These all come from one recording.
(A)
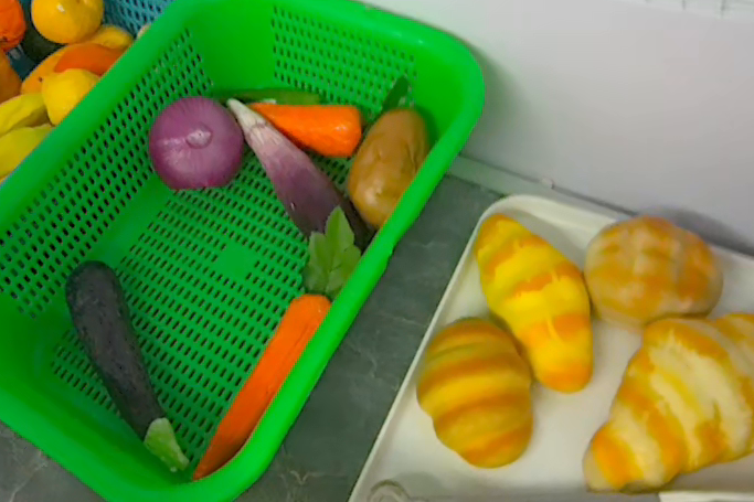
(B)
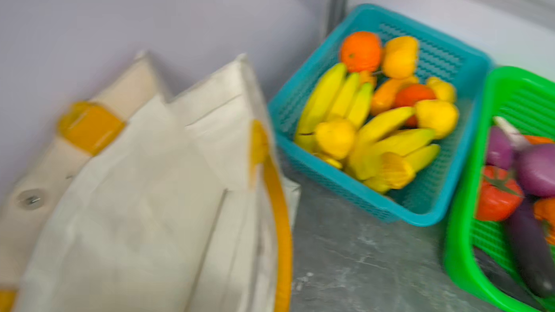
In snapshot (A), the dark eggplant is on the left.
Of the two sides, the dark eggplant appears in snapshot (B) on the right.
